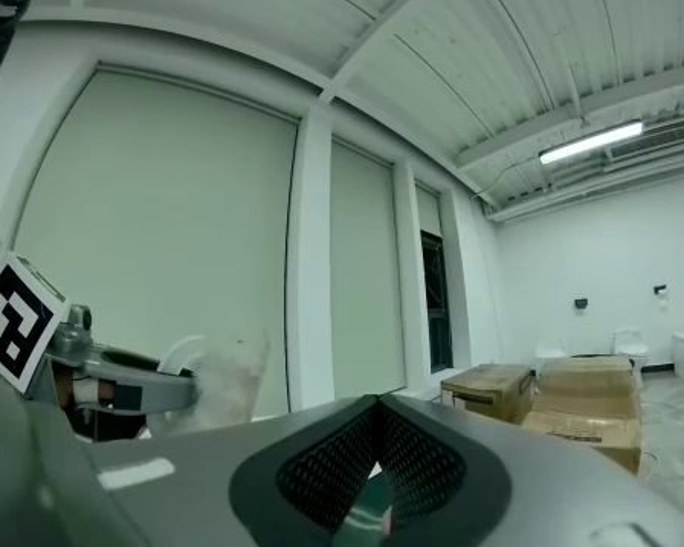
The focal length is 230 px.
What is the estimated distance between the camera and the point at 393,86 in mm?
1554

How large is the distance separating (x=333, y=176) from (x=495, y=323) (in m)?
2.421

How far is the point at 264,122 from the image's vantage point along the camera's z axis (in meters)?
1.488

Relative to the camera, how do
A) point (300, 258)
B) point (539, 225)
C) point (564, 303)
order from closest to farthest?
point (300, 258) < point (564, 303) < point (539, 225)

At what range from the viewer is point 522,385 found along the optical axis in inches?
47.80

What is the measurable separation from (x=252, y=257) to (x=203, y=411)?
4.087 feet

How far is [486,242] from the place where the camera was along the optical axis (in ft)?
8.666

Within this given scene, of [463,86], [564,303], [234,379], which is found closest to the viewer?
[234,379]

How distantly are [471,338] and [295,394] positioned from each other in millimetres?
1744

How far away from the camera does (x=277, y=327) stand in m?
1.308

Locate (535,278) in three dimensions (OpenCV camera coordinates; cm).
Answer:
(260.1, 5.5, 246.5)

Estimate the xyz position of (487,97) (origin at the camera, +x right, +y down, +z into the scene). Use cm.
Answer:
(118.0, -155.4, 145.7)

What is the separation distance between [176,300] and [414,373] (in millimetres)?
1642

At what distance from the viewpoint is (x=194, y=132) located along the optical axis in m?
1.220

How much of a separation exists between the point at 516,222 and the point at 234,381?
379.3 centimetres

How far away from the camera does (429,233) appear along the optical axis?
7.506 ft

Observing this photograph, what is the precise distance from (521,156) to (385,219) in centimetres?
185.8

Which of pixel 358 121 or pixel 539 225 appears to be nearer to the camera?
pixel 358 121

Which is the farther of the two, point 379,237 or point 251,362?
point 379,237

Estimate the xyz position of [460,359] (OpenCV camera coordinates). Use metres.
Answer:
(1.183, 0.887, 2.050)

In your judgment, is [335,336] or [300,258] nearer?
[300,258]

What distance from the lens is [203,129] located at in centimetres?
125.3

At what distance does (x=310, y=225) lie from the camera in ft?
4.425
